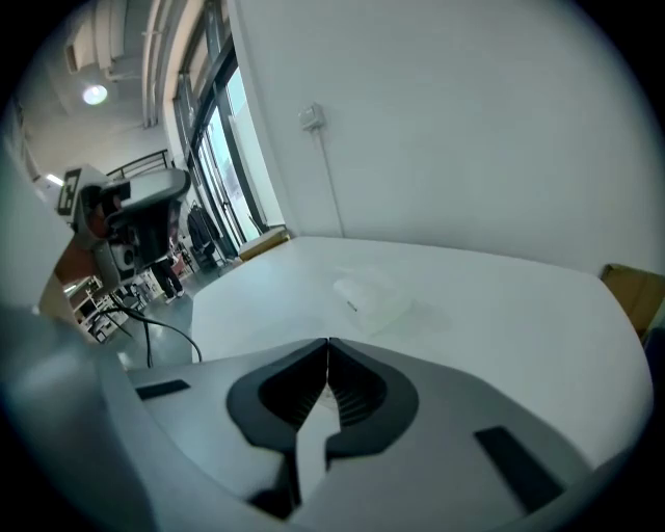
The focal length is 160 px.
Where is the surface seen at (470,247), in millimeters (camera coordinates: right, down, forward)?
(423, -52, 390)

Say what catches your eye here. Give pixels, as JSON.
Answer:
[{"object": "container", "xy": [372, 297]}]

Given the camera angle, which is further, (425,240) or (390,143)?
(425,240)

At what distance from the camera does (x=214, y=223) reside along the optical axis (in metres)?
2.686

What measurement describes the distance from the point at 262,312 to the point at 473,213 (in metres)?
0.615

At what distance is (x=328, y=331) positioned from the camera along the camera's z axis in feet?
0.806

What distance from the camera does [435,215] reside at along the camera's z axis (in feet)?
1.369

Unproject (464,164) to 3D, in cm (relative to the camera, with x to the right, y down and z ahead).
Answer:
(34.9, -26.3, 29.7)

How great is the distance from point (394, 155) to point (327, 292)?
1.451 ft

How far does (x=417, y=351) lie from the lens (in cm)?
17.7

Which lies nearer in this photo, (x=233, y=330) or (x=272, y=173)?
(x=233, y=330)

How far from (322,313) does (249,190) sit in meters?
1.731

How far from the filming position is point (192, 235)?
242.4cm

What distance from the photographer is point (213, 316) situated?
1.196 feet

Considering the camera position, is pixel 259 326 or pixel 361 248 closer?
pixel 259 326

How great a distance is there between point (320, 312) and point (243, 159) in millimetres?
1806

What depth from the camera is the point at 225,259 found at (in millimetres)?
3088

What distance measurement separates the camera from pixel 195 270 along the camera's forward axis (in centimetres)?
331.1
